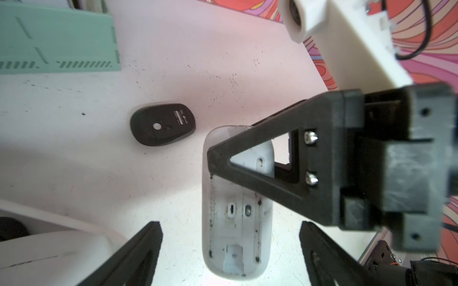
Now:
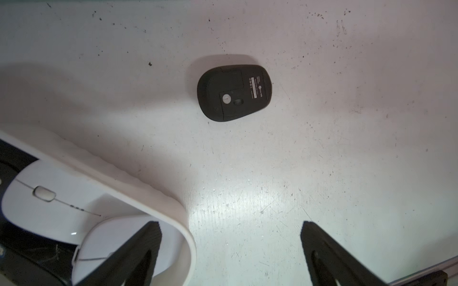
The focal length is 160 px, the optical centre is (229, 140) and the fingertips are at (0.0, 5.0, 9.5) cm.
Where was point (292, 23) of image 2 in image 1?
[201, 81]
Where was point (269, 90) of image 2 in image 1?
[193, 119]
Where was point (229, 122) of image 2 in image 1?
[164, 148]
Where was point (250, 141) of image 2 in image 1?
[187, 162]
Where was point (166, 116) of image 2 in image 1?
[100, 153]
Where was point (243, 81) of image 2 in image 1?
[169, 113]
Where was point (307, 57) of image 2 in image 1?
[216, 99]
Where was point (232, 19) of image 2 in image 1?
[156, 81]
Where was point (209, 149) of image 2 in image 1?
[148, 177]
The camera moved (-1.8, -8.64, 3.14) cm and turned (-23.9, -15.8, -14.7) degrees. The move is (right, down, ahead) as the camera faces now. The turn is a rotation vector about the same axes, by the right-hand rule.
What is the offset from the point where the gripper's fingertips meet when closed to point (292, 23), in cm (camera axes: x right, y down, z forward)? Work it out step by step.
Same point in image 1: (201, 81)
Lens distortion: small
Corrected for the turn = (201, 81) rotated by (23.9, 15.8, 14.7) degrees = (275, -16)
Disparity in y = -16 - 23 = -39 px
Pixels from centre = -16 - 140 = -156 px
Depth = (focal length * move down - pixels from centre * move ahead) / disparity = (160 * (-8.64) - (-156) * 3.14) / (-39) = (-1382.4 - (-489.84)) / (-39) = -892.56 / (-39) = 22.9 cm
Right of the camera ~ 9.0 cm
Down from the camera ~ -15.8 cm
Offset = (right, down, depth) - fingertips = (9.0, -15.8, 22.9) - (0.0, 5.0, 9.5) = (9.0, -20.8, 13.4) cm
Would closing now pinch that exact spot? no
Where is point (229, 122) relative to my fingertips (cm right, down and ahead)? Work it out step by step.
Same point in image 1: (164, 148)
Lens distortion: small
Corrected for the turn = (164, 148) rotated by (23.9, 15.8, 14.7) degrees = (217, 69)
Disparity in y = 69 - 122 = -53 px
Pixels from centre = 69 - 140 = -71 px
Depth = (focal length * move down - pixels from centre * move ahead) / disparity = (160 * (-8.64) - (-71) * 3.14) / (-53) = (-1382.4 - (-222.94)) / (-53) = -1159.46 / (-53) = 21.9 cm
Right of the camera ~ 0.0 cm
Down from the camera ~ -2.3 cm
Offset = (right, down, depth) - fingertips = (0.0, -2.3, 21.9) - (0.0, 5.0, 9.5) = (0.0, -7.3, 12.4) cm
Would closing now pinch that exact spot? no
